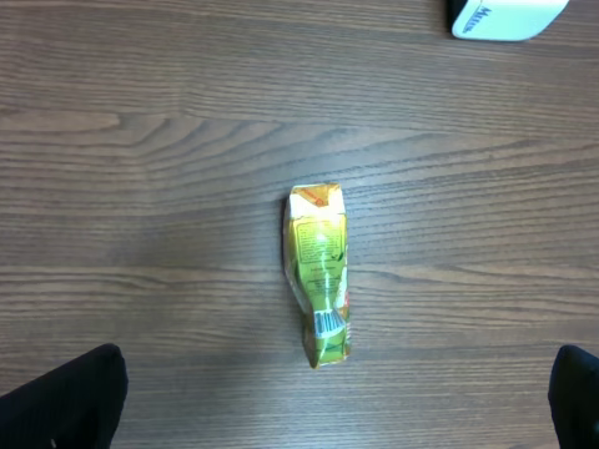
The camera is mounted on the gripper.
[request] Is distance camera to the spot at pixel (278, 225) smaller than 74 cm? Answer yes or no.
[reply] yes
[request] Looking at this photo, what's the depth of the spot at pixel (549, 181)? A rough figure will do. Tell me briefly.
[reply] Close to 37 cm.
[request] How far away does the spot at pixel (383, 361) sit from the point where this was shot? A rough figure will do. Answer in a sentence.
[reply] The depth is 35 cm.
